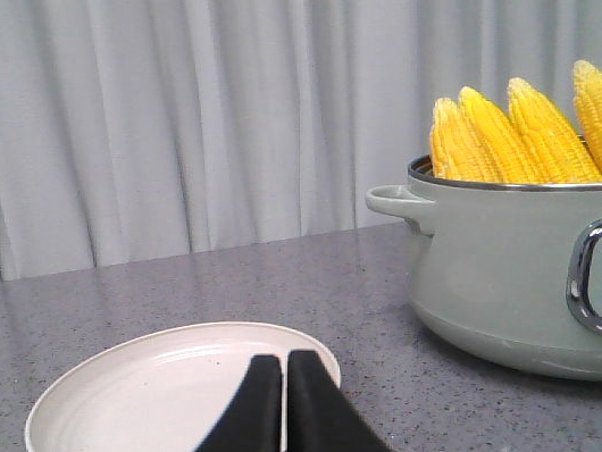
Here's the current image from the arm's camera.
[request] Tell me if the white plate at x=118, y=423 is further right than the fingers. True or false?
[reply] False.
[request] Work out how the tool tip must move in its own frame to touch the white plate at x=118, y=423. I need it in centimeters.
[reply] Left: 10.4 cm, down: 17.2 cm, forward: 20.5 cm.
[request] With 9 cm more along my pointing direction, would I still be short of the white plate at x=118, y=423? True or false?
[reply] True.
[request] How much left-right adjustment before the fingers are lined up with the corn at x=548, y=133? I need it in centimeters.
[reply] Right: 23.0 cm.
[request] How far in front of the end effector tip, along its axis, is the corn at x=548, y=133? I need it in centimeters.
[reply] Approximately 37.5 cm.
